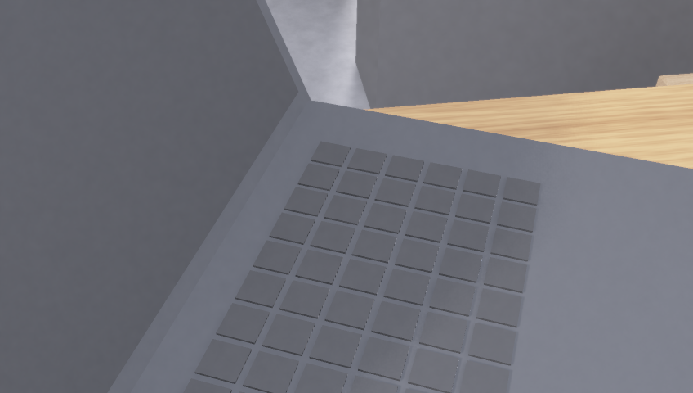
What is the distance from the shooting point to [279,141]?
0.39 m

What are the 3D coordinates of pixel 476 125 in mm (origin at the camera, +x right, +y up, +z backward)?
(72, 39, -425)

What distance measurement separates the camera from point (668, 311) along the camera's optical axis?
30.8 cm

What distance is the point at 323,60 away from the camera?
2200 millimetres

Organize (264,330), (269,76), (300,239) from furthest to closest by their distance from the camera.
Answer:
(269,76), (300,239), (264,330)

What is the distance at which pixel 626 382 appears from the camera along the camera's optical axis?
281mm

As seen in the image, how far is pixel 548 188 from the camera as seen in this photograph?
36.5 centimetres

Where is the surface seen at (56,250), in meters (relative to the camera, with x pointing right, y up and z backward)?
(-0.096, -0.018, -0.252)

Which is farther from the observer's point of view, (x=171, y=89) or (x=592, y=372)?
(x=171, y=89)

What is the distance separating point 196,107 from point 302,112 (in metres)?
0.09

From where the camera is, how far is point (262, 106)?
37.6cm

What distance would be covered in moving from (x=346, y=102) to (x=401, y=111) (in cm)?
161.4

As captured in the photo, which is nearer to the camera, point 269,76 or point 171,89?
point 171,89

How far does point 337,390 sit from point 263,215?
0.10 metres

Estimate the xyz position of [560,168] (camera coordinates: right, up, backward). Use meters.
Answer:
(0.105, 0.014, -0.378)

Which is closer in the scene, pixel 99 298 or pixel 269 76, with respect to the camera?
pixel 99 298

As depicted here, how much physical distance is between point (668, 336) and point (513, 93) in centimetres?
172.9

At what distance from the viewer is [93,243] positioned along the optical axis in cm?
26.7

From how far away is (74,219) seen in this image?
10.26 inches

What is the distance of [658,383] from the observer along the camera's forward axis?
0.923 feet

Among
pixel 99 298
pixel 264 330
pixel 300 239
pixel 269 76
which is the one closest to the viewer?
pixel 99 298

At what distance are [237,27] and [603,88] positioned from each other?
1.81 meters

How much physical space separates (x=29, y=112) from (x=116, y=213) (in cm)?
4.9
